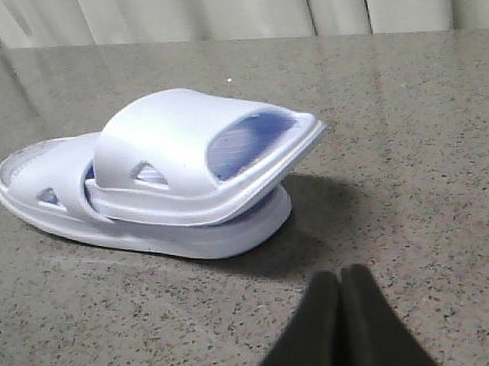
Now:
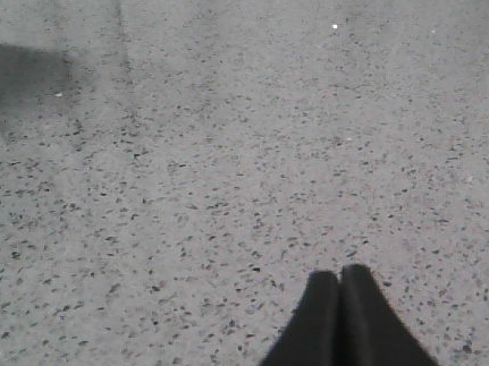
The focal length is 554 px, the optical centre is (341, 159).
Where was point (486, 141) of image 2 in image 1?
out of view
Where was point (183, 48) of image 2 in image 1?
[462, 171]
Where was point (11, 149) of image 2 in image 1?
hidden
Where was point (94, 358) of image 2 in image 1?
out of view
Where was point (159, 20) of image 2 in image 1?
[433, 135]
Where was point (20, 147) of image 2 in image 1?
hidden
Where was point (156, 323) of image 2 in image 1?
out of view
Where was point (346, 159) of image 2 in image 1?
out of view
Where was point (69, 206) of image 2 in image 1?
out of view
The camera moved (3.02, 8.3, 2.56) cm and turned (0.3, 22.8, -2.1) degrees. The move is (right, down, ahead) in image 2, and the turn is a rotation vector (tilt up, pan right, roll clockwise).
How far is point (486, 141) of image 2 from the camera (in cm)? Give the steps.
Match in image 1: out of view, so can't triangulate
Depth by eye ≈ 28.2 cm
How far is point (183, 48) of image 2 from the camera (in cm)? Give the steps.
Match in image 1: (462, 171)
Lens distortion: small
Without the rotation = (462, 171) rotated by (-0.3, -22.8, 2.1) degrees = (238, 174)
Parallax in y = 174 - 48 = 126 px
Pixels from centre = 174 - 159 = 15 px
Depth = (focal length * move down - pixels from centre * move ahead) / parallax = (554 * 8.3 - 15 * 2.56) / 126 = (4598.2 - 38.4) / 126 = 4559.8 / 126 = 36.2 cm
